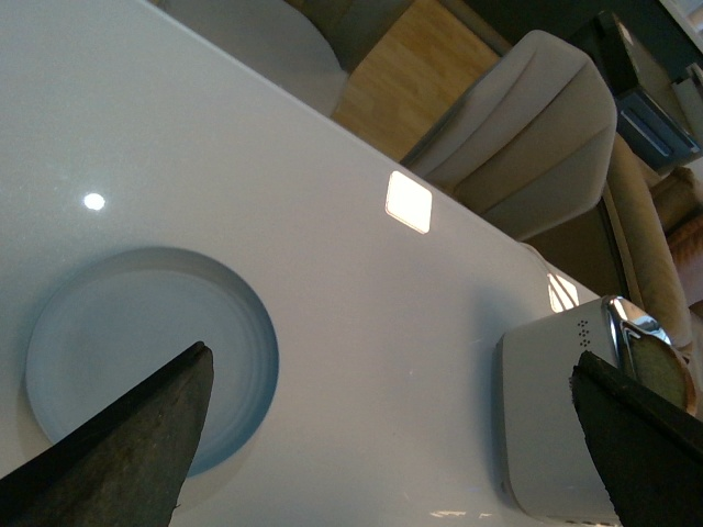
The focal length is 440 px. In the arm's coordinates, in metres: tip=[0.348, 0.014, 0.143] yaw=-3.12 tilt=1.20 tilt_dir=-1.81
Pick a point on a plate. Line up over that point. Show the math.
Plate: at (143, 350)
Where the gripper would land: (115, 496)
Error right in the image ≈ -0.012 m, ignoring height (the point only appears right of the landing spot because of the viewpoint)
Error up in the image ≈ 0.108 m
Image right, in the arm's axes = (cos(yaw), sin(yaw)) = (cos(-3.12), sin(-3.12)) = (-1.000, -0.022)
Image up, in the arm's axes = (-sin(yaw), cos(yaw)) = (0.022, -1.000)
Move = error right · image right + error up · image up = -0.012 · (-1.000, -0.022) + 0.108 · (0.022, -1.000) = (0.014, -0.108) m
Goal = tip + move = (0.348, 0.014) + (0.014, -0.108) = (0.362, -0.094) m
Distance to move = √(0.014² + (-0.108)²) = 0.109 m
Already lined up (within 0.02 m)? 0.109 ≥ 0.02, so no
